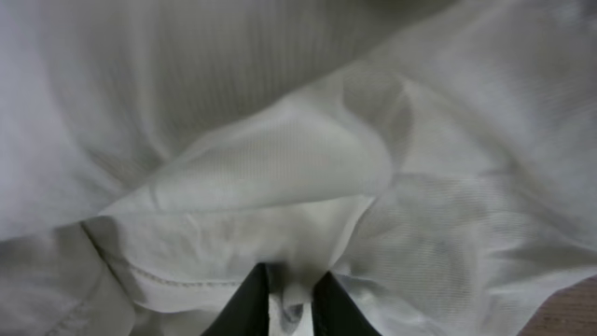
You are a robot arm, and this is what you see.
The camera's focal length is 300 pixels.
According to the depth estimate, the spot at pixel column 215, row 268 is 95 millimeters from the camera.
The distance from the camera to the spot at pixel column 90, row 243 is 97 millimeters.
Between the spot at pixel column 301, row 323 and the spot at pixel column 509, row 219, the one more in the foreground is the spot at pixel column 509, row 219.
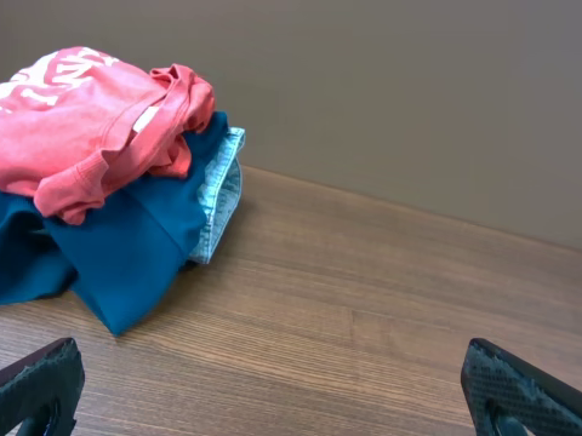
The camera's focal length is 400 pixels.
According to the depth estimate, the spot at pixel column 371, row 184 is 626 millimeters from the camera.
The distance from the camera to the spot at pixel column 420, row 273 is 478 millimeters.
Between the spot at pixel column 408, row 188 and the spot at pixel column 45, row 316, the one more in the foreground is the spot at pixel column 45, row 316.
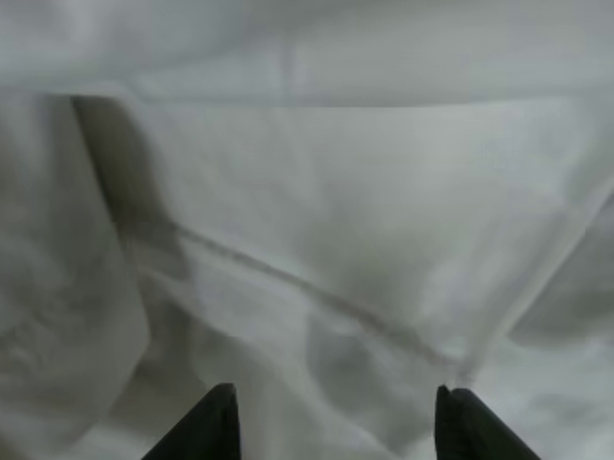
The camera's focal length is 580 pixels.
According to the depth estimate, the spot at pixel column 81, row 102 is 98 millimeters from the camera.
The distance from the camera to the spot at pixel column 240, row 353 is 122 millimeters.
